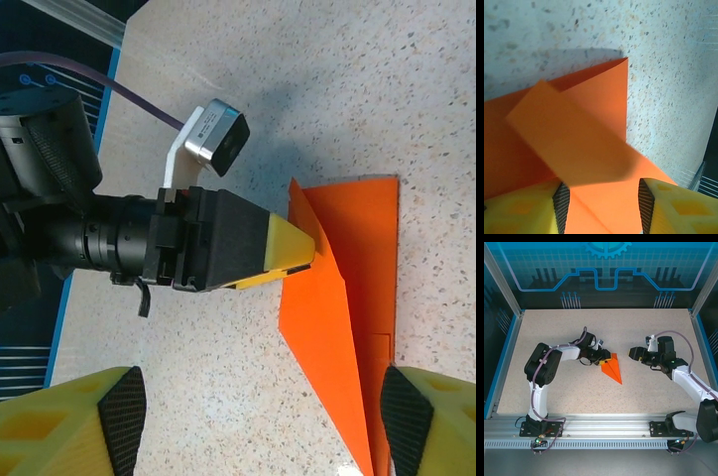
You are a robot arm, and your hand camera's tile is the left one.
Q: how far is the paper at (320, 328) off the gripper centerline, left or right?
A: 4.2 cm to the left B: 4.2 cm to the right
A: B
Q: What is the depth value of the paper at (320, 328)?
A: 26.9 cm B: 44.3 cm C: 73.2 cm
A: A
